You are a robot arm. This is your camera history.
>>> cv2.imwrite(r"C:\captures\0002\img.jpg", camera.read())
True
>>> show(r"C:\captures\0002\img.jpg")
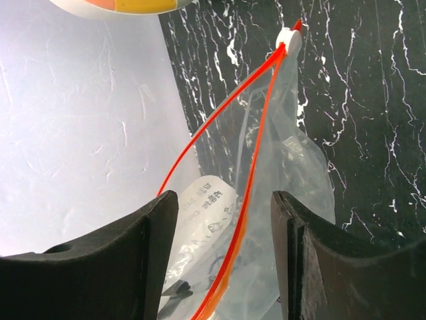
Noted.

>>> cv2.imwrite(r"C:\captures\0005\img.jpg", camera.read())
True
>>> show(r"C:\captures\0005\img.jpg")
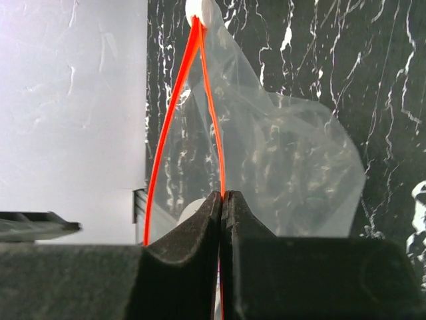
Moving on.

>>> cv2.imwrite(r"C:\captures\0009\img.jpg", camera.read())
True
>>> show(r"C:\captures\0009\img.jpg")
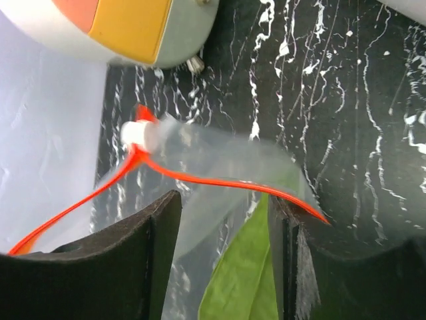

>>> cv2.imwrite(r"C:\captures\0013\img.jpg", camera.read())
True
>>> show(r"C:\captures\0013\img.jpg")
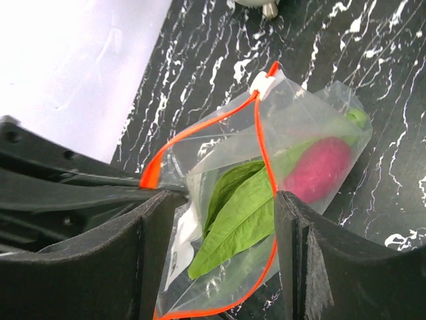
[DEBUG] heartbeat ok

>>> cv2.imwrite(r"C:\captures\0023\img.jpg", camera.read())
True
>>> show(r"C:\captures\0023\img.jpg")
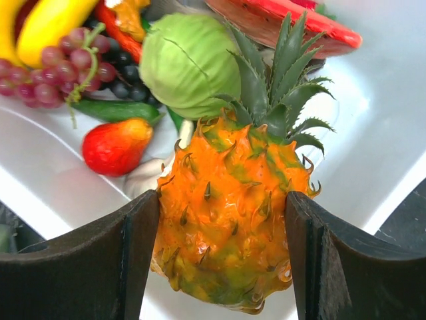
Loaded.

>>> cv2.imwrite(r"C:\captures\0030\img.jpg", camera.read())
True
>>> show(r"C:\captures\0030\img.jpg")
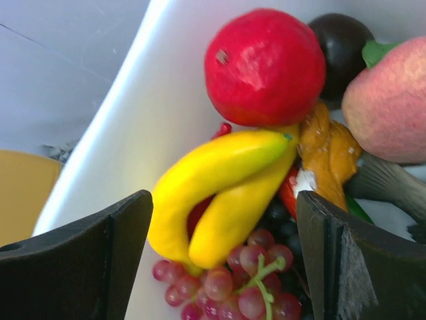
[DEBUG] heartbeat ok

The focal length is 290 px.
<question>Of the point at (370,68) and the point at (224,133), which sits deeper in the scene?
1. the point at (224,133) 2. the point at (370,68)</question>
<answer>1. the point at (224,133)</answer>
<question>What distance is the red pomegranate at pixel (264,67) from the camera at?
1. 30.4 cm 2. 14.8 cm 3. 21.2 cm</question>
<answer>2. 14.8 cm</answer>
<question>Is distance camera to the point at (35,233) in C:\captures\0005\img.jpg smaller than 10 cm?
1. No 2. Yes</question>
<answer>1. No</answer>
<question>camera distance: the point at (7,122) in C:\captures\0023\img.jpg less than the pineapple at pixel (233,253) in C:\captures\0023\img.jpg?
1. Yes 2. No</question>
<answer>2. No</answer>
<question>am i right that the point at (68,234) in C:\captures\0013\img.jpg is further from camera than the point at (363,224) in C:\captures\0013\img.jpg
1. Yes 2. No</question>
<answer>2. No</answer>
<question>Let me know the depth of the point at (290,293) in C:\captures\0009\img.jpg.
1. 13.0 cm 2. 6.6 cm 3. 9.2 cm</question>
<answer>3. 9.2 cm</answer>
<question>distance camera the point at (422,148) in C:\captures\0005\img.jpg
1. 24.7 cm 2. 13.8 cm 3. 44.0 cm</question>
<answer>1. 24.7 cm</answer>
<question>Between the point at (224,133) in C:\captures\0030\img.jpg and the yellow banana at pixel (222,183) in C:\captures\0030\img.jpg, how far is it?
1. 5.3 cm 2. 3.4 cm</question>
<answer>2. 3.4 cm</answer>
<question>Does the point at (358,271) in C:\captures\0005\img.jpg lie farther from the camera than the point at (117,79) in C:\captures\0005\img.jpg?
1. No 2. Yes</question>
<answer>1. No</answer>
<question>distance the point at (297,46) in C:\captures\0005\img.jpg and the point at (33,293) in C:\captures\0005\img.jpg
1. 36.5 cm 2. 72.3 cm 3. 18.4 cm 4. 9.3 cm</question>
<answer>1. 36.5 cm</answer>
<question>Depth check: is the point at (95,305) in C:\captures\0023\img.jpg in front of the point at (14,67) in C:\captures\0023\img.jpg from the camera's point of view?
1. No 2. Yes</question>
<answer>2. Yes</answer>
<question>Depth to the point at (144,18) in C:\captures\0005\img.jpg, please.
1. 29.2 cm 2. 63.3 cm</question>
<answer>2. 63.3 cm</answer>
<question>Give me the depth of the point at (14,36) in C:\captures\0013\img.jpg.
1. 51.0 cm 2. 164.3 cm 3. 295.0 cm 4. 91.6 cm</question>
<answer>1. 51.0 cm</answer>
